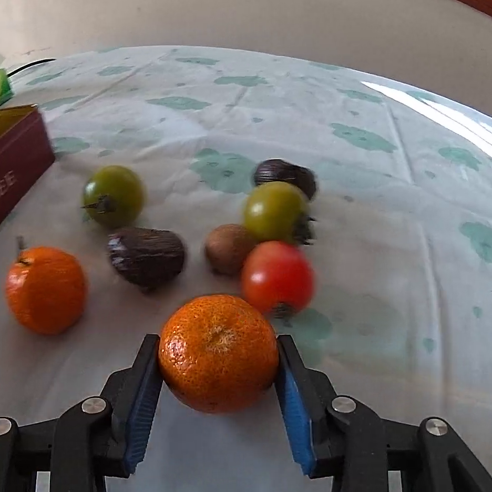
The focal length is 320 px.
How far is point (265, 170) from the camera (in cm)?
17.6
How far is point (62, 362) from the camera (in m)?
0.128
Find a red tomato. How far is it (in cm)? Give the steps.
Location: (276, 277)
Edges: (241, 278), (314, 278)
Size in the image = 314 − 241 = 73 px
Real size ≈ 3.1 cm
Distance from the camera = focal length × real size / size in the image = 320 × 3.1 / 73 = 13.6 cm
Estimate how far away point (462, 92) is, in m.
0.590
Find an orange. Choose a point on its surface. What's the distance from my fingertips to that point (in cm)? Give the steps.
Where the fingertips would meet: pixel (220, 350), depth ≈ 12.9 cm
Orange: pixel (218, 348), depth ≈ 9.4 cm
Ahead = object depth − fingertip depth = 9.4 − 12.9 = -3.5 cm
Right of the fingertips ≈ -0.1 cm
Down from the fingertips ≈ -1.0 cm
Distance = √(ahead² + right² + down²) = √((-3.5)² + (-0.1)² + (-1.0)²) = 3.6 cm
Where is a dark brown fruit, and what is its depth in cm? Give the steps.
Location: (147, 258)
Edges: (109, 255), (184, 264)
Size in the image = √((184 − 109)² + (264 − 255)²) = 76 px
Real size ≈ 3.4 cm
Distance from the camera = focal length × real size / size in the image = 320 × 3.4 / 76 = 14.3 cm
